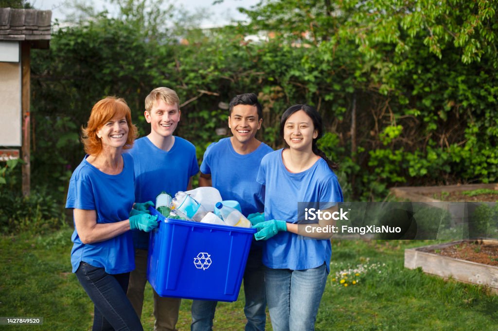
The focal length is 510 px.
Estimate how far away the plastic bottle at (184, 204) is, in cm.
295.5
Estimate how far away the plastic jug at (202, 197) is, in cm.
310.2
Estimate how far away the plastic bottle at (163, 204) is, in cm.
302.1
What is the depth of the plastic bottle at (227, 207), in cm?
308.6
